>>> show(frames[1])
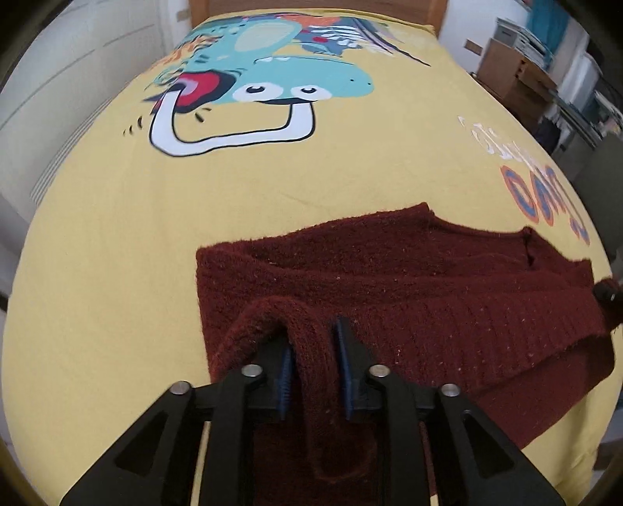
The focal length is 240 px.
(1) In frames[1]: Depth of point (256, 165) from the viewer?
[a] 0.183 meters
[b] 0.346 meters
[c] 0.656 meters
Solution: a
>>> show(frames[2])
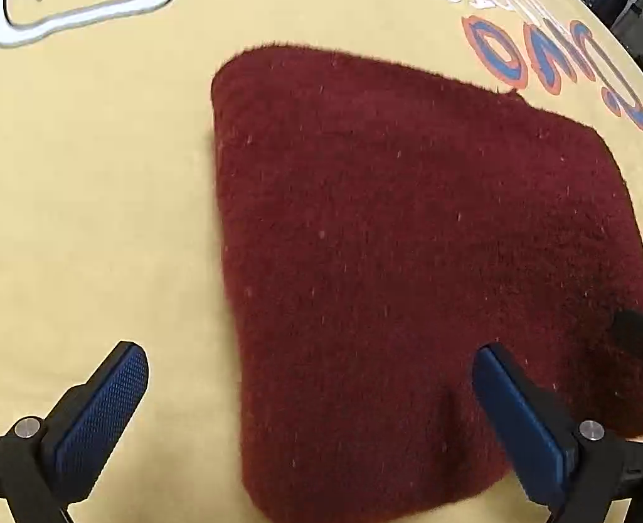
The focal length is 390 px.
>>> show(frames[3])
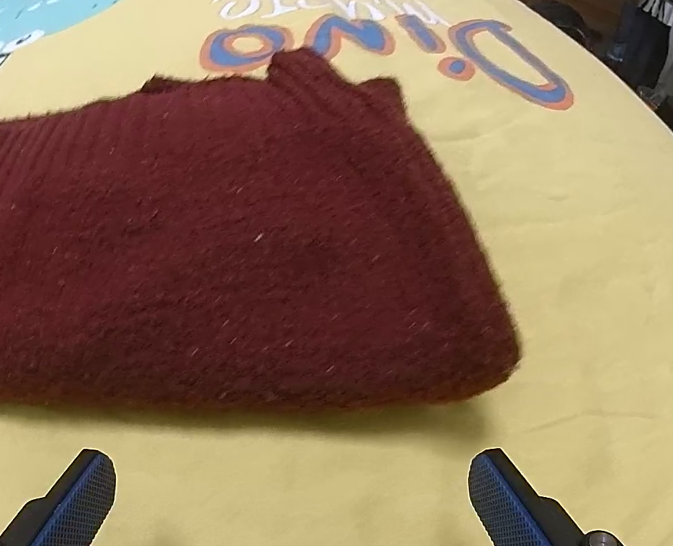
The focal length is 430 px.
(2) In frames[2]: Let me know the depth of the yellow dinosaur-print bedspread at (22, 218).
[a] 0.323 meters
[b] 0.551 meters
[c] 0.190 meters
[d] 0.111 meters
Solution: c
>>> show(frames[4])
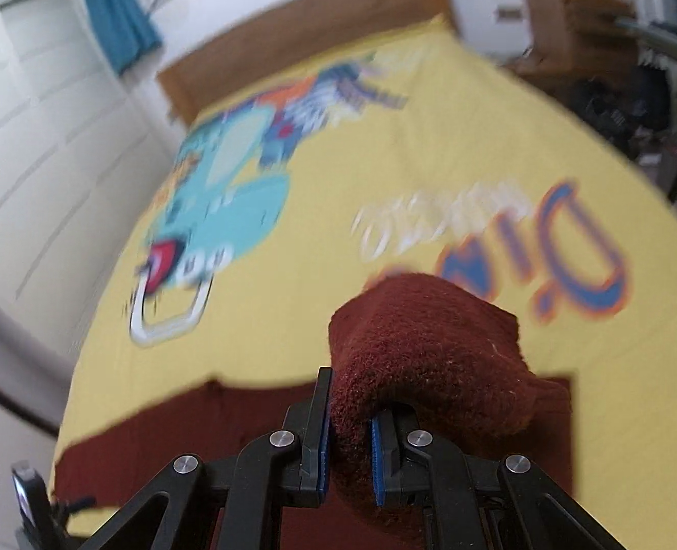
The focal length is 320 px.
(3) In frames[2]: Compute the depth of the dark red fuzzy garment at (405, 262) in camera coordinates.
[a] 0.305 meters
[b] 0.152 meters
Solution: b
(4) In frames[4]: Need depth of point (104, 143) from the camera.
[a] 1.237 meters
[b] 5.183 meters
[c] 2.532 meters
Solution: a
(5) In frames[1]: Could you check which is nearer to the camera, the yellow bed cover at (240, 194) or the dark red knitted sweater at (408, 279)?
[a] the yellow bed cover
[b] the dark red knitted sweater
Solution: b
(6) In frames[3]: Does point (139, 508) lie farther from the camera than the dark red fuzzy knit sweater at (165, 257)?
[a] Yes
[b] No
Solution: b
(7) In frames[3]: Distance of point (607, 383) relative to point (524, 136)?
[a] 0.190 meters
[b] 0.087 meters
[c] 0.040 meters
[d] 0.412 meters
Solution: a
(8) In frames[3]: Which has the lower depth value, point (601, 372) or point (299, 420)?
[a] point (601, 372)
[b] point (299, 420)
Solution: b
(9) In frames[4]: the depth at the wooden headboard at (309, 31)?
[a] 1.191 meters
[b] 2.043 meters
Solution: a
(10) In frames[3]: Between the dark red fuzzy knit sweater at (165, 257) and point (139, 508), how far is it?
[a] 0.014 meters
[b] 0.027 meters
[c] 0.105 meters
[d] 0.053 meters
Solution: c
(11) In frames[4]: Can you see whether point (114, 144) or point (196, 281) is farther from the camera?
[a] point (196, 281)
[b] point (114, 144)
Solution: b
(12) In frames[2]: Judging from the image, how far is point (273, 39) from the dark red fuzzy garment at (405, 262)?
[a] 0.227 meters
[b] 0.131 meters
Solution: a
